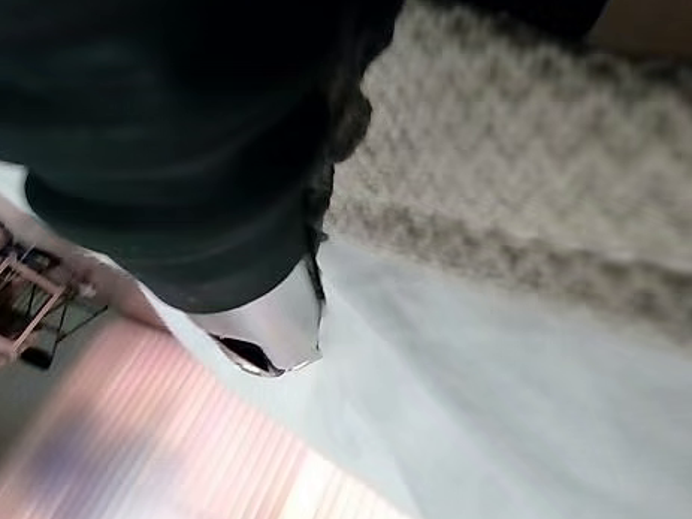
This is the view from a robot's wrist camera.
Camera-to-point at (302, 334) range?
144 millimetres

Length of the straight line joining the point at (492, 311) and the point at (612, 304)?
33 millimetres

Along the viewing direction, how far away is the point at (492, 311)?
113 millimetres

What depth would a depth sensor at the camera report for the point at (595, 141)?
74 millimetres

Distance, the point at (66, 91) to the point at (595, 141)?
76 millimetres

